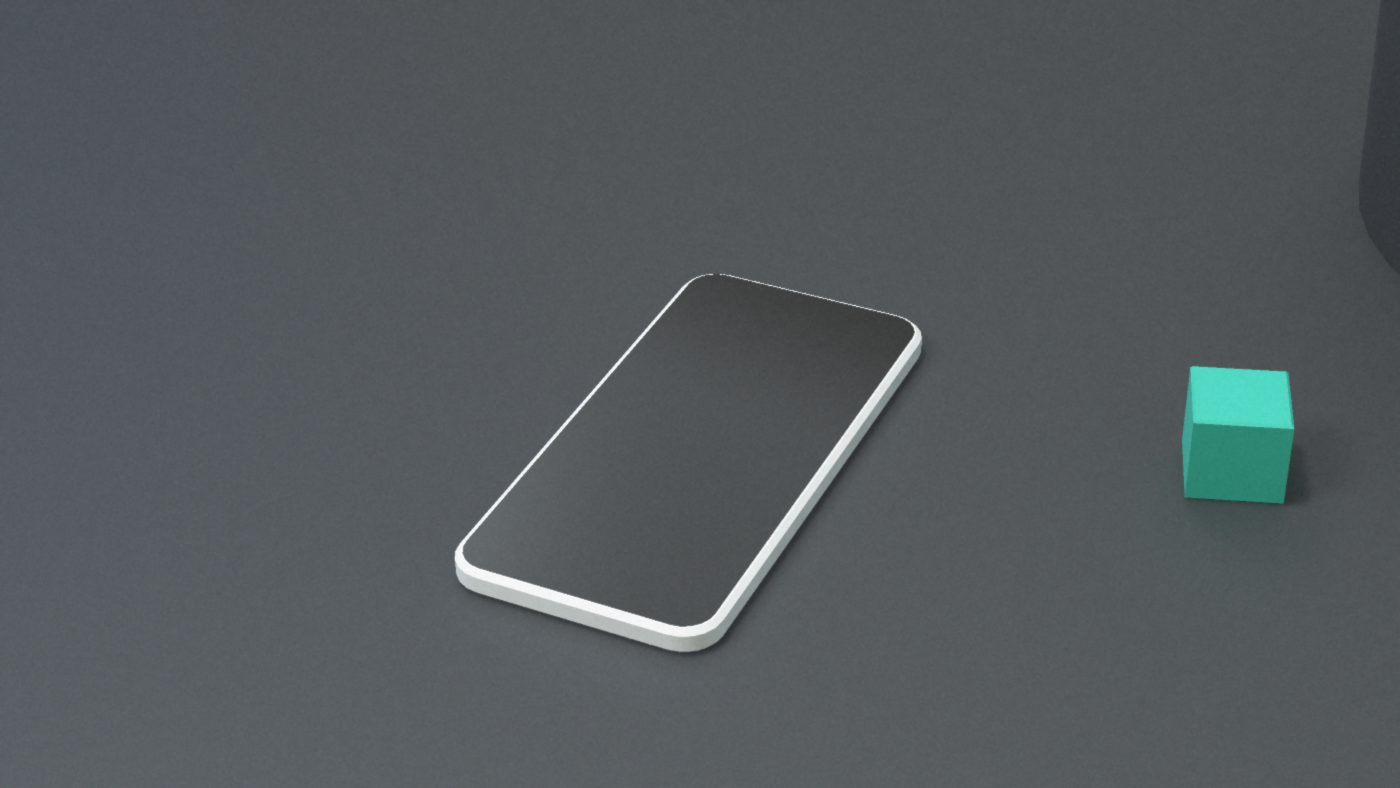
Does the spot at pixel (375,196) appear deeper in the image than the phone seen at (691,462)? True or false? true
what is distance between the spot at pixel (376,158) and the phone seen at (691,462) 0.212 meters
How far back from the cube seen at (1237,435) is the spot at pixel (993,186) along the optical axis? 0.152 meters
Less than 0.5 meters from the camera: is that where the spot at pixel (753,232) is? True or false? false
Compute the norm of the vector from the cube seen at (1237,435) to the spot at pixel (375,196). 0.303 meters
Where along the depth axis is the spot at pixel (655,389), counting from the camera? 0.743 meters
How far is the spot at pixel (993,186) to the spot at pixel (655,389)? 0.166 meters
